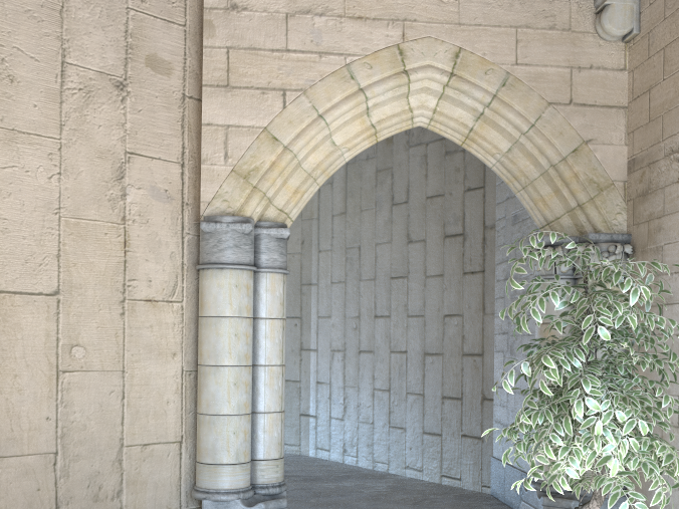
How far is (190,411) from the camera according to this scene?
14.3 ft

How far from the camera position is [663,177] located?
4.09m

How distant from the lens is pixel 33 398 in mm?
3761

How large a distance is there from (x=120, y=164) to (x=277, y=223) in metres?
0.80

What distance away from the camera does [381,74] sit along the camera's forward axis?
444 cm

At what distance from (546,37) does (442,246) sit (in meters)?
3.18

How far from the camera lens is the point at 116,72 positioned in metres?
4.17

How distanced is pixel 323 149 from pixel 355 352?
4248 mm

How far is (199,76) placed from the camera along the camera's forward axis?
14.8 ft

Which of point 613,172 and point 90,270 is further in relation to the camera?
point 613,172

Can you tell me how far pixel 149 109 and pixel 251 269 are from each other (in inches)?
34.9

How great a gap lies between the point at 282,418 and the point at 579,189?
1877 millimetres

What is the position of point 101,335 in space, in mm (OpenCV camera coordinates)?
(-1069, 368, 4020)

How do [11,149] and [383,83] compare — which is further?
[383,83]

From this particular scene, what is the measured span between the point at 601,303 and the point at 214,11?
242 centimetres

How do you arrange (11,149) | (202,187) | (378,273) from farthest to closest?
(378,273) → (202,187) → (11,149)

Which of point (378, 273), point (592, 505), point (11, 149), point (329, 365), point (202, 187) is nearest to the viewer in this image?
point (592, 505)

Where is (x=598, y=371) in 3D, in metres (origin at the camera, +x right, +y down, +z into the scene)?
(0.90, 0.41, 3.06)

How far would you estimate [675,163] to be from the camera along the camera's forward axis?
13.1 feet

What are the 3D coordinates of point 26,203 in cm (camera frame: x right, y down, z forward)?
(-131, -21, 381)

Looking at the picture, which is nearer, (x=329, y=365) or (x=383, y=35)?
(x=383, y=35)

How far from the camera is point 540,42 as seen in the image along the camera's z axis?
179 inches

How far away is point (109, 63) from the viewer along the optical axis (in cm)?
415
